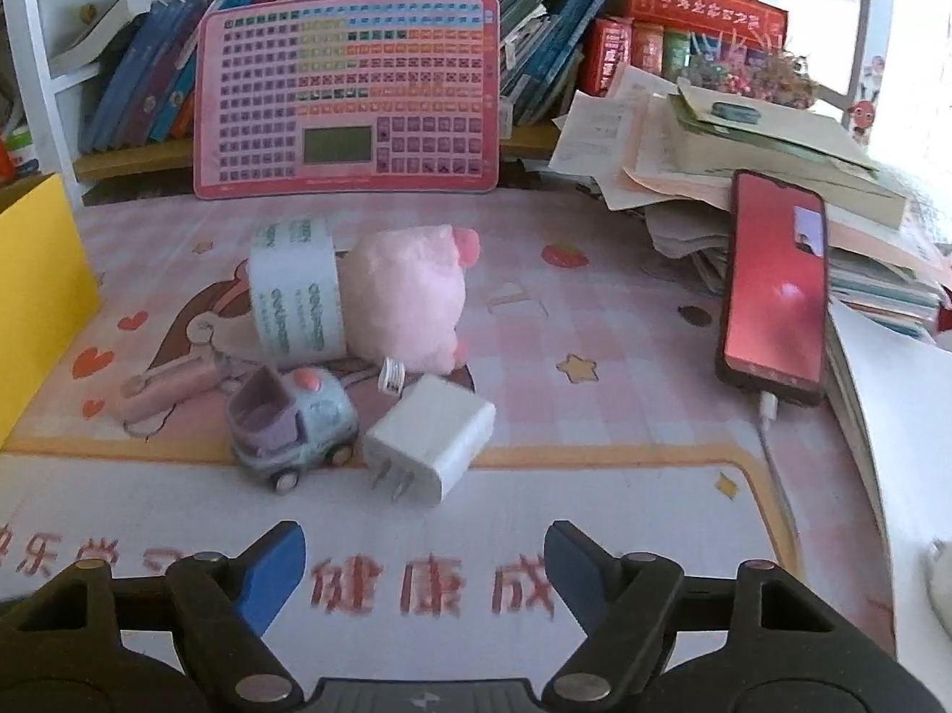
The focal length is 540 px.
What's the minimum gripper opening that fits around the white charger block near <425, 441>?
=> Around 5.8 centimetres
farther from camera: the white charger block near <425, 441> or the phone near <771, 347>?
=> The phone
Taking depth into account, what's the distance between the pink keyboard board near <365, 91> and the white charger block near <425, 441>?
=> Around 39.6 centimetres
